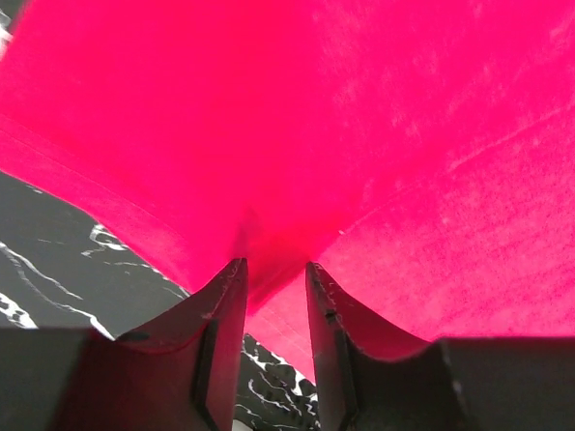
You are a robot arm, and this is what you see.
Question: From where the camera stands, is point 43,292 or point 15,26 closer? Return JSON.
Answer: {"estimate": "point 15,26"}

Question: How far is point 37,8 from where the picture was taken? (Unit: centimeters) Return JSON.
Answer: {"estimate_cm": 12.2}

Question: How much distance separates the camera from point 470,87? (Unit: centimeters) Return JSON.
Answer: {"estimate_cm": 12.6}

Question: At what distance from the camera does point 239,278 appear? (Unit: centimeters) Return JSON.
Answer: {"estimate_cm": 12.0}

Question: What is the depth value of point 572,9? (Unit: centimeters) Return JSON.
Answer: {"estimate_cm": 11.1}

